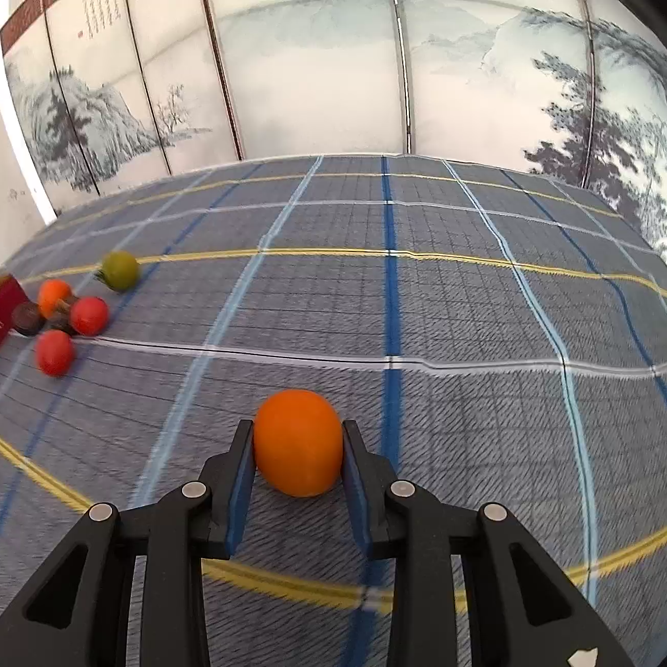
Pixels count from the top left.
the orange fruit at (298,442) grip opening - 3 cm
